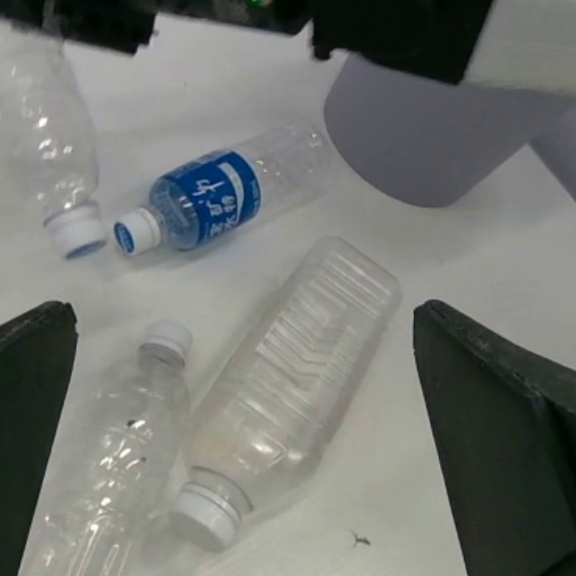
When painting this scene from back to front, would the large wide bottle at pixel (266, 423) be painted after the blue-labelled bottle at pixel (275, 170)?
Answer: yes
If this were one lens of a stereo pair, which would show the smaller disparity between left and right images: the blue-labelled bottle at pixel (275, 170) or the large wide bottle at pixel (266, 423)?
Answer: the blue-labelled bottle
